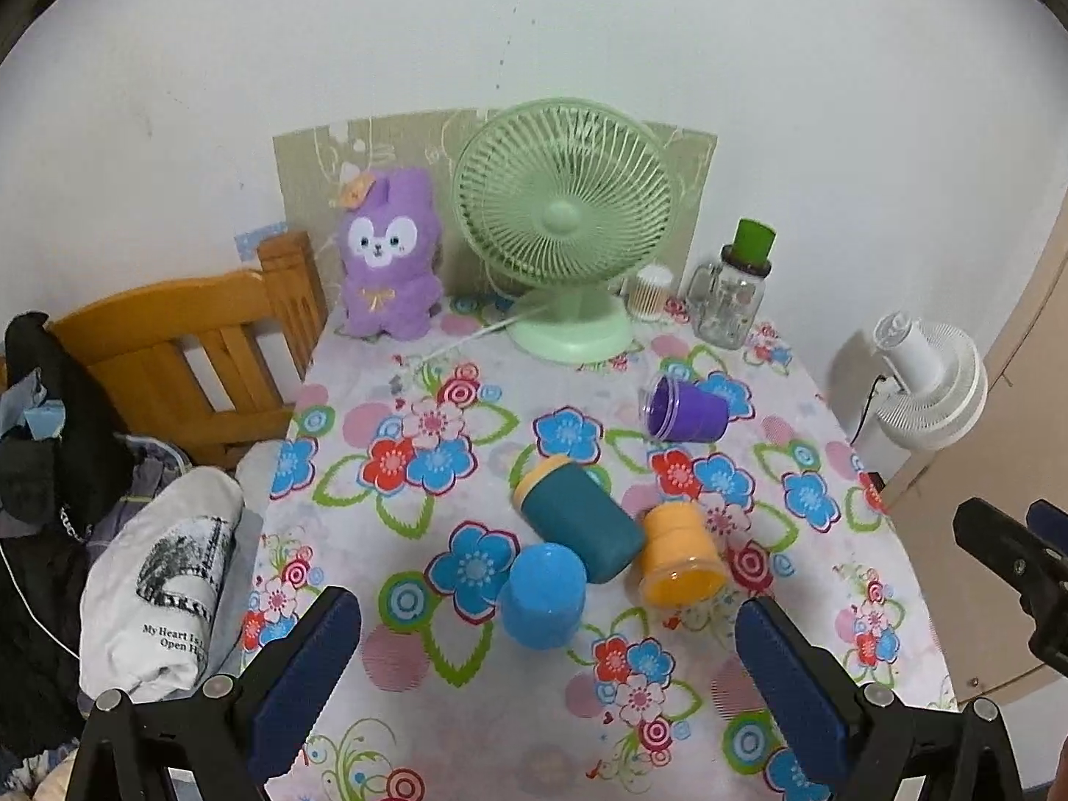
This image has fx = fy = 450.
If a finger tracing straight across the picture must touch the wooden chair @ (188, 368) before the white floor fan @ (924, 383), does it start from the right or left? left
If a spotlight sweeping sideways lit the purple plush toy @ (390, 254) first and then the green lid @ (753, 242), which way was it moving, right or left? right
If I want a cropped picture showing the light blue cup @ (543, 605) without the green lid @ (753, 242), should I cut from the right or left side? right
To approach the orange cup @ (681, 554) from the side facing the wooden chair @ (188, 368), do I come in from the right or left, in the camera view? left
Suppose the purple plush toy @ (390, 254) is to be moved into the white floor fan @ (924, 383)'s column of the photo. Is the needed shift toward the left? no
